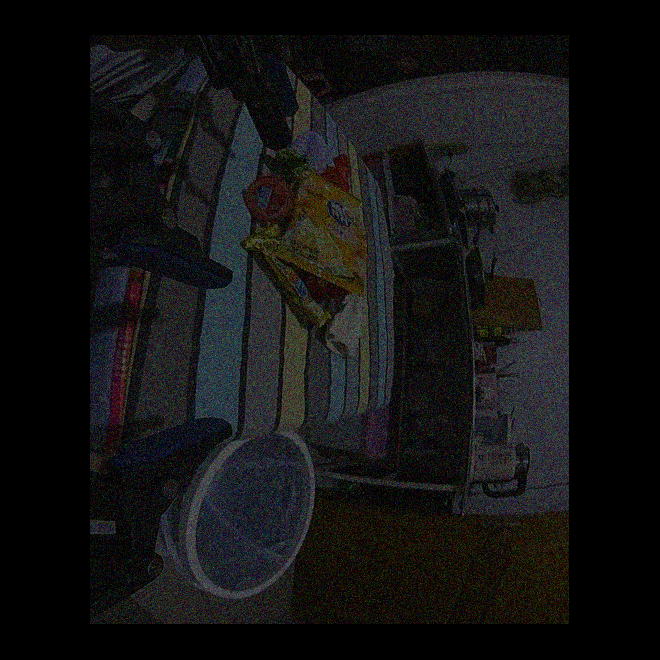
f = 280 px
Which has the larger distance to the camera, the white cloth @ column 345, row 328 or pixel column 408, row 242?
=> pixel column 408, row 242
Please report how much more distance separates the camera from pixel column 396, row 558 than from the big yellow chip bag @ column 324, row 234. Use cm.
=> approx. 59.7 cm
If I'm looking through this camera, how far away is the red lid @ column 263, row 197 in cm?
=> approx. 24.1 cm
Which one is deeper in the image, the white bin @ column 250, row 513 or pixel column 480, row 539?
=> pixel column 480, row 539
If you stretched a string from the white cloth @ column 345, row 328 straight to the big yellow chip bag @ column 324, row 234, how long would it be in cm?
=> approx. 12.2 cm
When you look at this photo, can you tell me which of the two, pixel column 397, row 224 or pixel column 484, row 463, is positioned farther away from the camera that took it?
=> pixel column 397, row 224
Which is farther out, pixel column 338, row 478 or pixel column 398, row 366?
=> pixel column 398, row 366
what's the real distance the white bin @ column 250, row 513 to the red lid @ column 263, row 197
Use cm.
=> approx. 46.1 cm
